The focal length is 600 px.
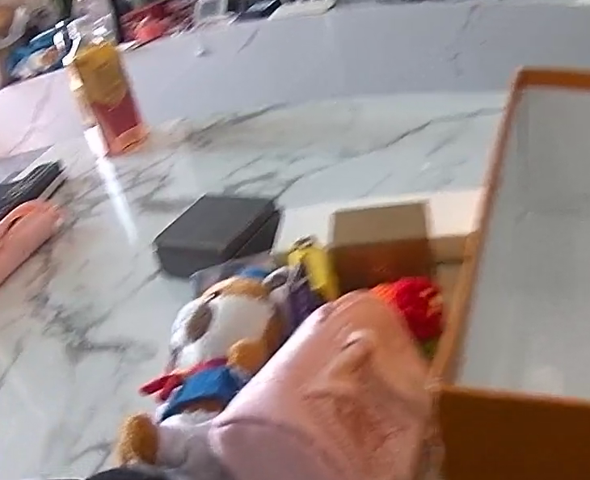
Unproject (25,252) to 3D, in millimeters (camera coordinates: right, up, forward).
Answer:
(-265, -1, 556)

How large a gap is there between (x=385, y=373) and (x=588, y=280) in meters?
0.183

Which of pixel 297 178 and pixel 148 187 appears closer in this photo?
pixel 297 178

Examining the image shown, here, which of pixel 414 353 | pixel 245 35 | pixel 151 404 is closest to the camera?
pixel 414 353

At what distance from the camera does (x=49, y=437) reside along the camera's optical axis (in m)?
0.343

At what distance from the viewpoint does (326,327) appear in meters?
0.246

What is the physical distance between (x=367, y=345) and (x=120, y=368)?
20.8cm

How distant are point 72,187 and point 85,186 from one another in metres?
0.027

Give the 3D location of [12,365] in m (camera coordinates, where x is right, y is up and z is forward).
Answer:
(-0.216, -0.084, 0.418)

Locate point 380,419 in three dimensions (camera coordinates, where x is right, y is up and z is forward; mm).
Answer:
(34, -71, 233)

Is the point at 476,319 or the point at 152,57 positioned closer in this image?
the point at 476,319

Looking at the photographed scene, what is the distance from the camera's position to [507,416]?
15.2 cm

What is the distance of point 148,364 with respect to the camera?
0.379m

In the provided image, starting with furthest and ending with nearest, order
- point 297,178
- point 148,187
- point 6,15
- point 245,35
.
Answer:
point 6,15, point 245,35, point 148,187, point 297,178

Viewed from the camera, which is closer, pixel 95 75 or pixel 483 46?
pixel 95 75

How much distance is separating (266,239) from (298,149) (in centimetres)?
19.5

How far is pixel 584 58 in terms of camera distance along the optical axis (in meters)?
1.621

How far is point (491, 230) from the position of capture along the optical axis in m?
0.245

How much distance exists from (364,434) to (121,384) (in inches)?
7.98

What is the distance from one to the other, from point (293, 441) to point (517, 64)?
5.754ft

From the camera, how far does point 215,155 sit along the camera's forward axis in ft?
2.160

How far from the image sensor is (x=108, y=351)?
0.403 meters

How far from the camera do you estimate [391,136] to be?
0.603m
